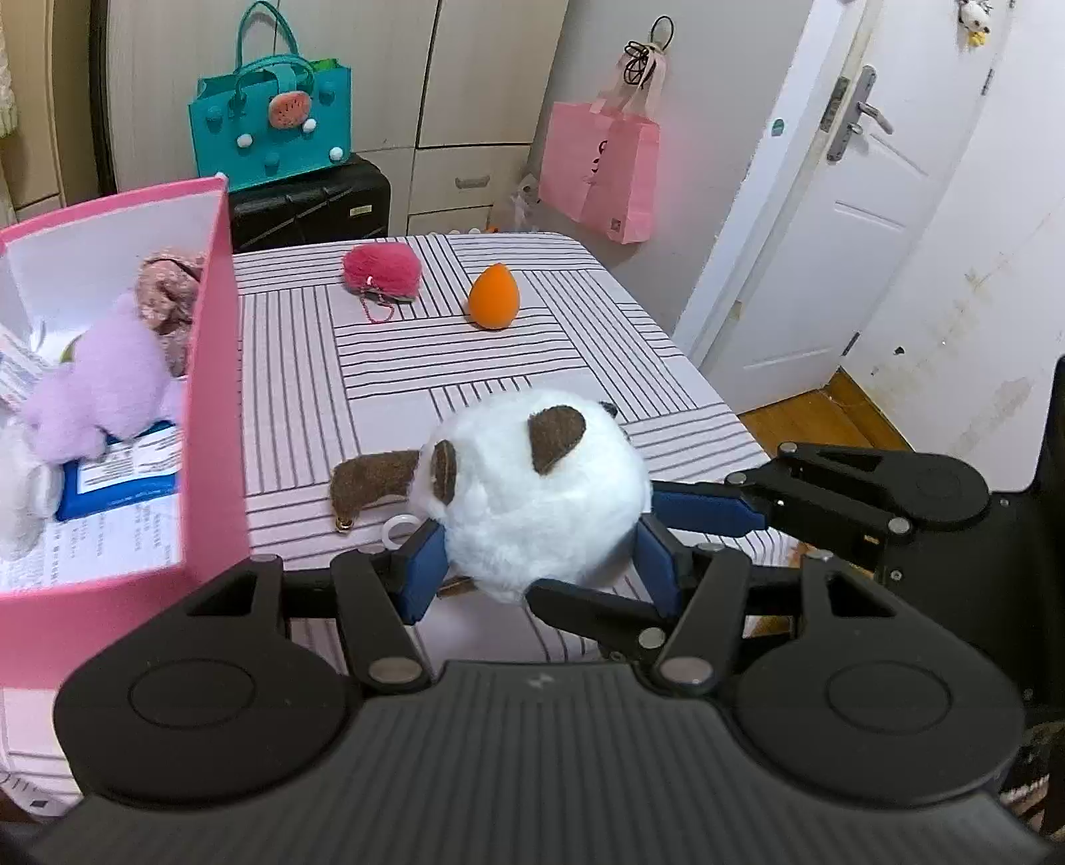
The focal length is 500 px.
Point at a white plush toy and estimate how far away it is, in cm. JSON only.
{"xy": [534, 484], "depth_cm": 14.4}
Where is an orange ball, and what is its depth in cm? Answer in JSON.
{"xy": [493, 301], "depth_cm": 36.5}
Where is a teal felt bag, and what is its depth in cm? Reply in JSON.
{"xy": [275, 118], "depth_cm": 63.3}
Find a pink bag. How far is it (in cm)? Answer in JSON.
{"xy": [600, 148], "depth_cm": 94.6}
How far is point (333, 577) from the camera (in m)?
0.09
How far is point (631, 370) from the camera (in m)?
0.39
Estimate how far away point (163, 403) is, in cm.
21.5
